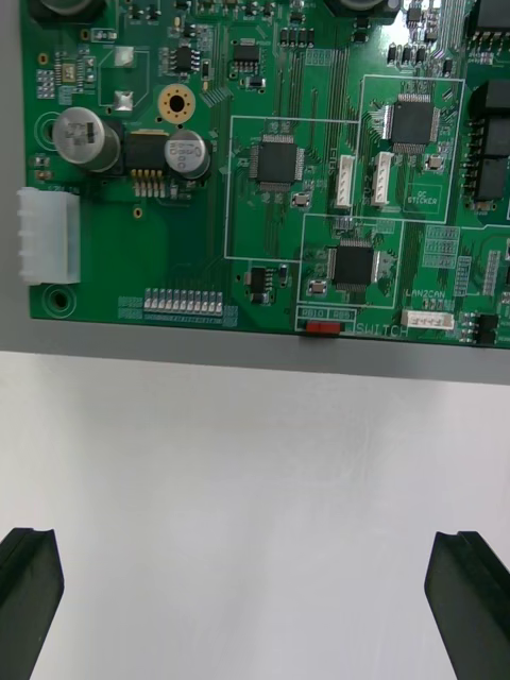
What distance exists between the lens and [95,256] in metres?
0.115

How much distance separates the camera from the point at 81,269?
0.116 m

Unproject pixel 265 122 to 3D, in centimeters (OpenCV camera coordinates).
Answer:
(0.4, -5.6, 10.7)

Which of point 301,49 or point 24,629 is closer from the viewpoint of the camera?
point 24,629

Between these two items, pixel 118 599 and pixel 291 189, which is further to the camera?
pixel 118 599

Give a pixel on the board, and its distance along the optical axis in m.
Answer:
[276,158], 0.108 m

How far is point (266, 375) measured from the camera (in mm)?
263

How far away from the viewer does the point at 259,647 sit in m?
0.296

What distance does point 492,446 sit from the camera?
26.3 cm

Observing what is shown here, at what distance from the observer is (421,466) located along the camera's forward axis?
0.880 feet

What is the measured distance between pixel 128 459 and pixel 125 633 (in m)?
0.134

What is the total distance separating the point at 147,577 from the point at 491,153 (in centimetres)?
31.3

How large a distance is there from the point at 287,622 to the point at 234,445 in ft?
0.447

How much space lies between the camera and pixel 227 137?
10.8 centimetres

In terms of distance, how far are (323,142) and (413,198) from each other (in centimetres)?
2.8

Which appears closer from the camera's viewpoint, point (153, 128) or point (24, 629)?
point (24, 629)

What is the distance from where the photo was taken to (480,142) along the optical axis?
104 mm

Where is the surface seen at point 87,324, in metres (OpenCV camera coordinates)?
(-0.046, -0.005, 0.120)
